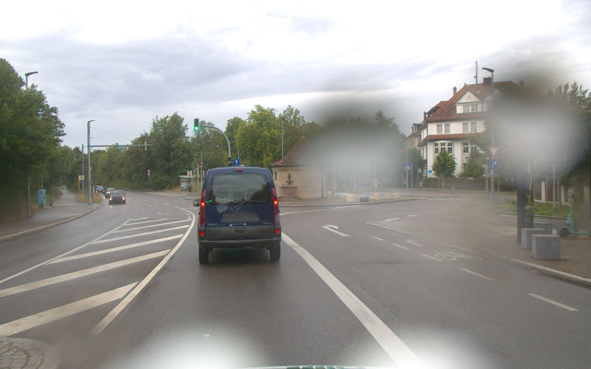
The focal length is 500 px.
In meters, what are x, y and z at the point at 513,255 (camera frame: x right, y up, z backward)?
(4.35, -1.45, -10.15)

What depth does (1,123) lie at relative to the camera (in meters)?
25.1

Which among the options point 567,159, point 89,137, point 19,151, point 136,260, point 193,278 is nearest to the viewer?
point 193,278

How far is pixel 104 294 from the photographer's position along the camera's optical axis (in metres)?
7.19

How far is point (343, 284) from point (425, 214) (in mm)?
19568

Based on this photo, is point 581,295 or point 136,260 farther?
point 136,260

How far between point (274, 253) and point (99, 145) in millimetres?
45780

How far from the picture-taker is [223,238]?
351 inches

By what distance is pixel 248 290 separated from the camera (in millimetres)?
8923

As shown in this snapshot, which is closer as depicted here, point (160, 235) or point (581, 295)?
point (581, 295)

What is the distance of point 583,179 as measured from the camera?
31916mm

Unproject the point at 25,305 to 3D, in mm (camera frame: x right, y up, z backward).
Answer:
(-3695, -1592, -6675)

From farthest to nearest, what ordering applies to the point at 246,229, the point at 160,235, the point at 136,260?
the point at 160,235, the point at 136,260, the point at 246,229

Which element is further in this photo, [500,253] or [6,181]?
[6,181]

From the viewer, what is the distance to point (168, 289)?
724cm

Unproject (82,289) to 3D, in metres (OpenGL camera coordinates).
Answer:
(-3.31, -1.57, -7.54)

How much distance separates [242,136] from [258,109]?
515 cm

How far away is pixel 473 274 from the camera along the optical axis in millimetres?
8633

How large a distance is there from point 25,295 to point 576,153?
31186 mm

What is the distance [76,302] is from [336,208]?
2437 cm

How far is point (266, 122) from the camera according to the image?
71.8 meters

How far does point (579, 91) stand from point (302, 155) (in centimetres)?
2304

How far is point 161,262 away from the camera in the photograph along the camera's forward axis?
1002 cm
